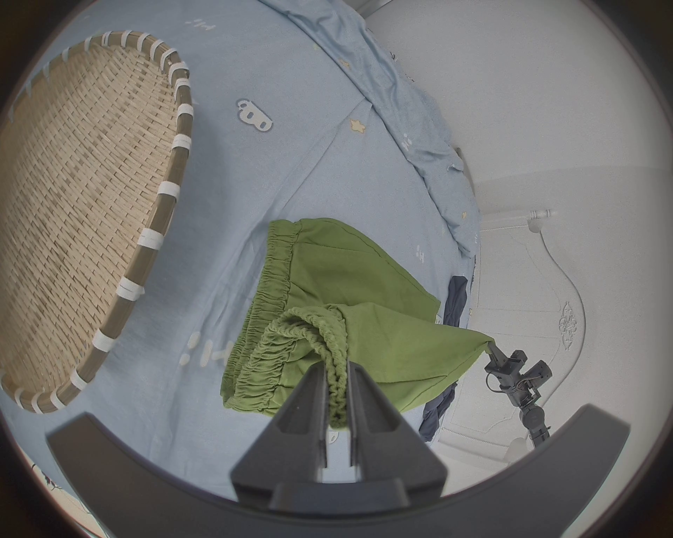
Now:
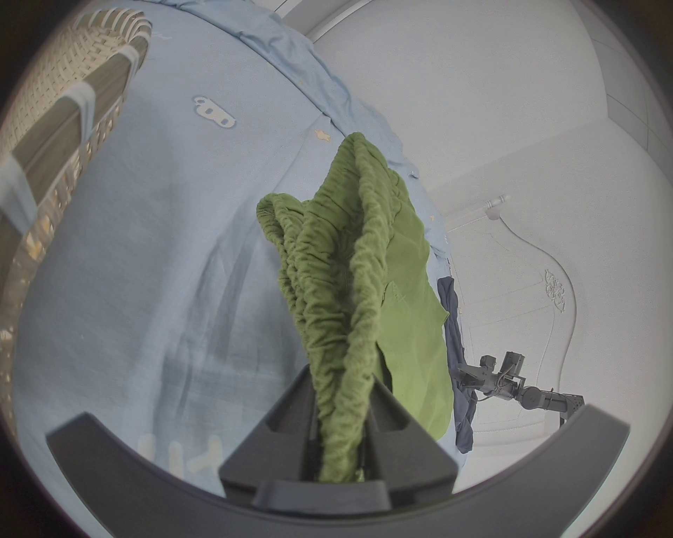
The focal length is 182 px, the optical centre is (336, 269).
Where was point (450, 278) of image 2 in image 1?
[464, 279]
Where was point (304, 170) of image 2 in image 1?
[329, 167]
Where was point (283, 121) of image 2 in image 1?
[318, 115]
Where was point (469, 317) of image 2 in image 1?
[478, 321]
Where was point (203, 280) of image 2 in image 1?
[240, 256]
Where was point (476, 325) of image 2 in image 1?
[481, 331]
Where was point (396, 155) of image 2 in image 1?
[439, 145]
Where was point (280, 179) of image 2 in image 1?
[305, 179]
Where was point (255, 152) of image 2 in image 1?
[286, 155]
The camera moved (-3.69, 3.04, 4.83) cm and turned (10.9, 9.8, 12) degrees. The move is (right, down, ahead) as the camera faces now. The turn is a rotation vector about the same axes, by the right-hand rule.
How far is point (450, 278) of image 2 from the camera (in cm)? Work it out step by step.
Same point in image 1: (464, 279)
Lens distortion: too large to triangulate
Depth by eye ≈ 56.7 cm
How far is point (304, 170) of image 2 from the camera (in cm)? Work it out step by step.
Same point in image 1: (329, 167)
Lens distortion: too large to triangulate
Depth by eye ≈ 19.4 cm
